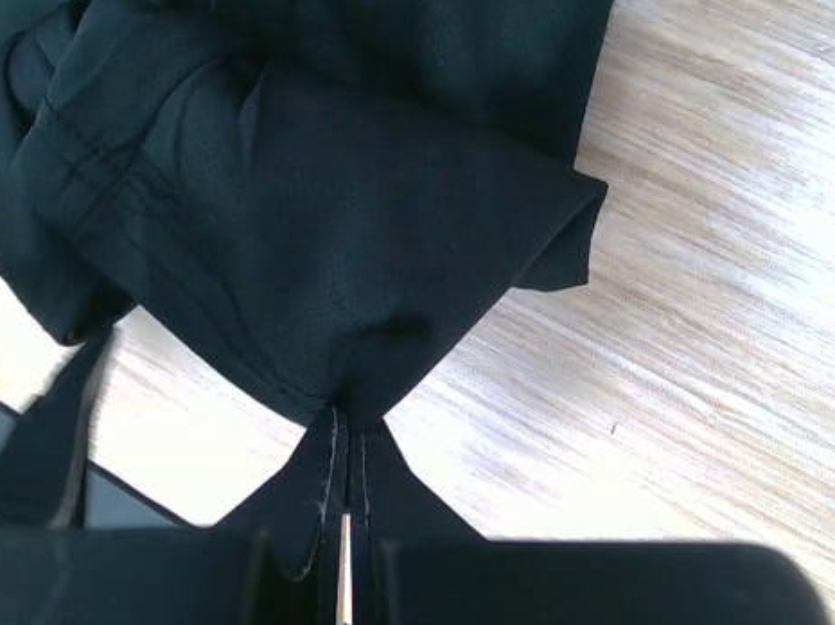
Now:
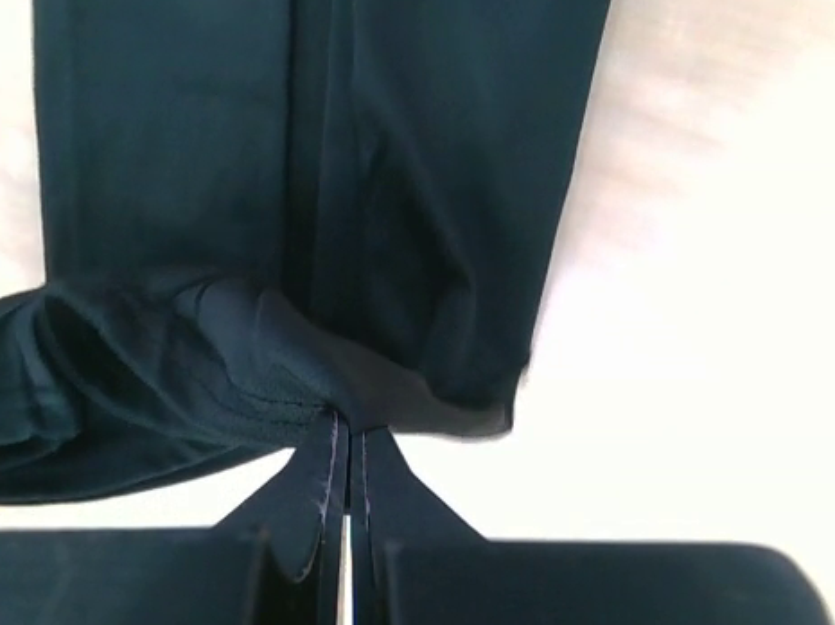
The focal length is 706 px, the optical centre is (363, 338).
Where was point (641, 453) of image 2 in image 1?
[819, 233]
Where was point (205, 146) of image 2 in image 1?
out of view
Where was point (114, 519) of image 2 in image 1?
[23, 325]
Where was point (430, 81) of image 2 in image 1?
out of view
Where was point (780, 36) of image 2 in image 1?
out of view
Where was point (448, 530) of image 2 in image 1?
on the gripper
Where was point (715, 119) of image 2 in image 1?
out of view
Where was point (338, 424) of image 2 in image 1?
on the gripper
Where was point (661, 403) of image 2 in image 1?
out of view
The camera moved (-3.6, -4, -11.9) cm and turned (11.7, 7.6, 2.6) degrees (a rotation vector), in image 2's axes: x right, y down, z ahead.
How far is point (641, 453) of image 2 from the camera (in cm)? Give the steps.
In image 1: (819, 233)
Lens distortion: small
Corrected for the turn = (819, 233) rotated by (-11.7, -7.6, -2.6) degrees = (690, 364)
Shift in y = 364 - 453 = -89 px
Pixels from centre = 364 - 338 = 26 px
Depth = (focal length * move down - pixels from centre * move ahead) / shift = (706 * (-4) - 26 * (-11.9)) / (-89) = (-2824 - (-309.4)) / (-89) = -2514.6 / (-89) = 28.3 cm
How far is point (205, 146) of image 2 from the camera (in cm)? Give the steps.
In image 1: out of view, so can't triangulate
Depth: about 27.9 cm
